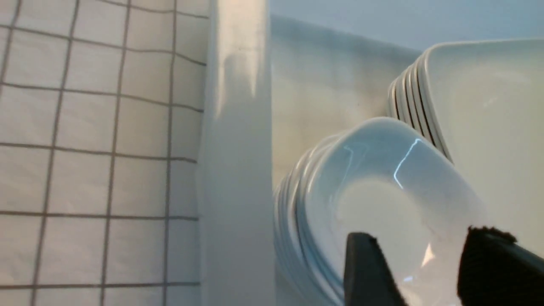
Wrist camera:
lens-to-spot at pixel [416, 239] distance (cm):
26
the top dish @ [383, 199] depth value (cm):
26
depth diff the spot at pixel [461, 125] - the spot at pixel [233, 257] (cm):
20
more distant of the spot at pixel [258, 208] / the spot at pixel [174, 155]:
spot at pixel [174, 155]
